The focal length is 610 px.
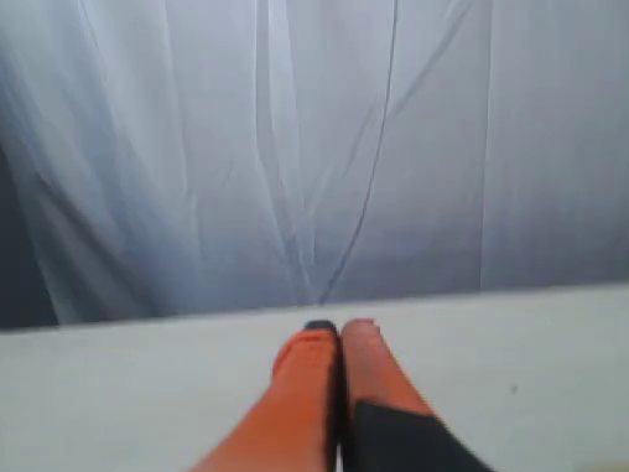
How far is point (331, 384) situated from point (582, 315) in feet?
2.247

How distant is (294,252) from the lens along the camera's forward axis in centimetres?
86.0

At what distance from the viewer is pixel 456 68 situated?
79.0 centimetres

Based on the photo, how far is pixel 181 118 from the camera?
2.572 ft

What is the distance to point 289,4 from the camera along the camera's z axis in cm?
74.0

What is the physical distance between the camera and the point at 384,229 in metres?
0.862

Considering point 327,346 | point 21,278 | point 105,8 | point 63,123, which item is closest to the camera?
point 327,346

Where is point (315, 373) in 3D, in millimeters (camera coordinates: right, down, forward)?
(0, 21, 94)

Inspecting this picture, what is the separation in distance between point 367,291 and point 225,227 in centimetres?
22.5

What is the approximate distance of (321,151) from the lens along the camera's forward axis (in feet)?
2.673

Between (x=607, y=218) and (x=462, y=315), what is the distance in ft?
1.109

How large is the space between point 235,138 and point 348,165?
0.155 meters

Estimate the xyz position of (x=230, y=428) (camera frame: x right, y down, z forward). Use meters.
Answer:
(-0.068, 0.158, 0.518)

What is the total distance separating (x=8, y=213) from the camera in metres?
0.921

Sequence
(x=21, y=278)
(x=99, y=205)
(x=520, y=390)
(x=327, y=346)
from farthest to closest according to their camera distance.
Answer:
(x=21, y=278), (x=99, y=205), (x=520, y=390), (x=327, y=346)

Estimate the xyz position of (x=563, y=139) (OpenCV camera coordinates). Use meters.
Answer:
(0.349, -0.135, 0.840)

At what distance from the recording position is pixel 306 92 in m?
0.784

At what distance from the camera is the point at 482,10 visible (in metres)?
0.765

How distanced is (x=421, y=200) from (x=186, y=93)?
0.349 m

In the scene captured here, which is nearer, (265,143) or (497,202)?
(265,143)

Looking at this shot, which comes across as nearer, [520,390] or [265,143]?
[520,390]

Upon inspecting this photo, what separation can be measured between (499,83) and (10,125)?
0.648 meters

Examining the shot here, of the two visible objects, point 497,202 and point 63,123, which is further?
point 497,202
